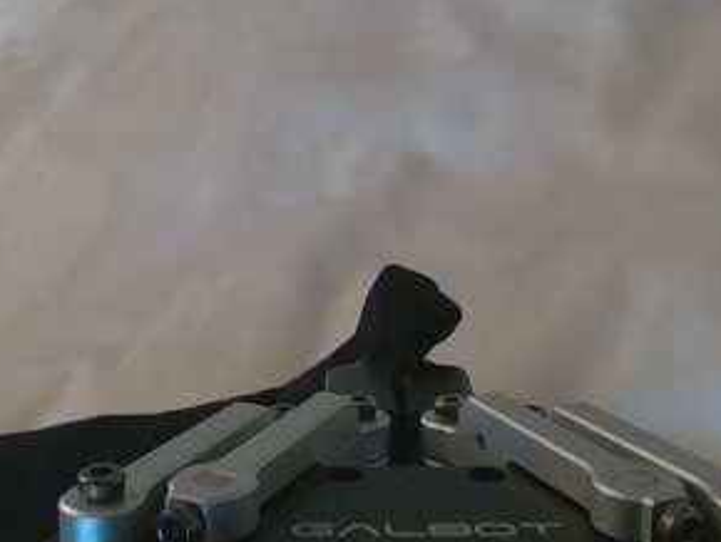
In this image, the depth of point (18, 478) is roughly 32.2 cm.
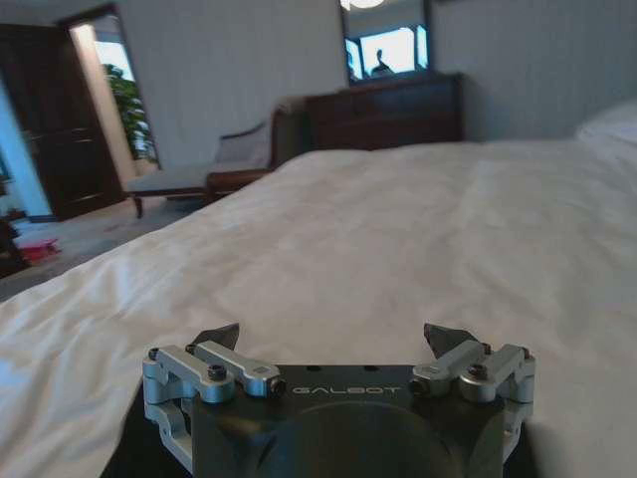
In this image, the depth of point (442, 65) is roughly 301.5 cm.
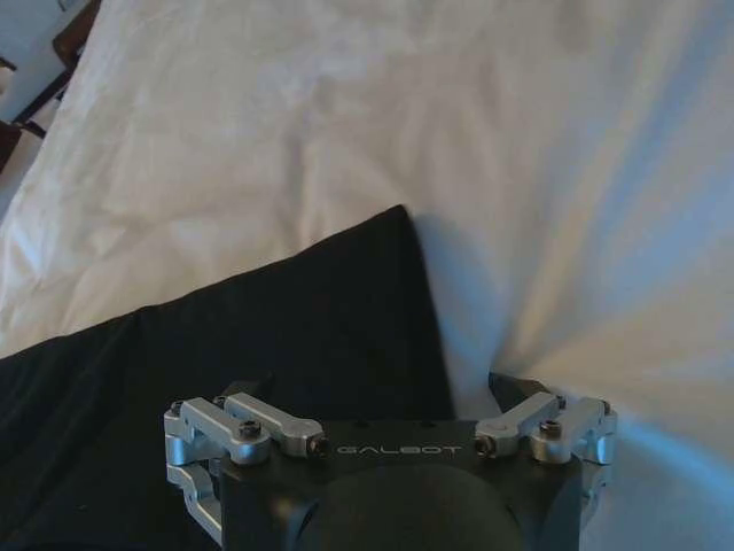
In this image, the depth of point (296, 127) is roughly 36.1 cm.
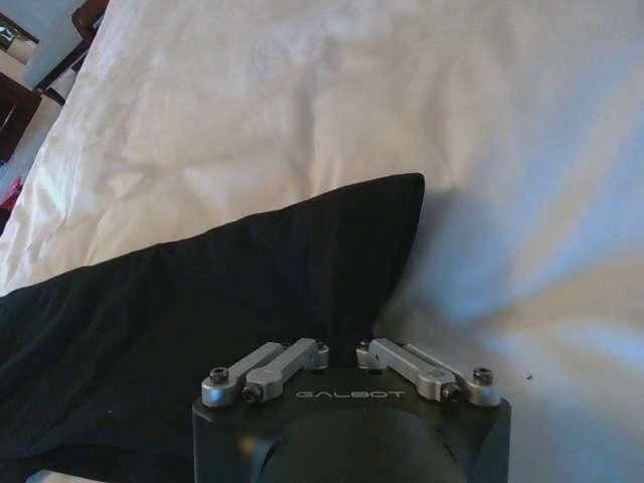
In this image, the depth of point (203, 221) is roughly 33.4 cm.
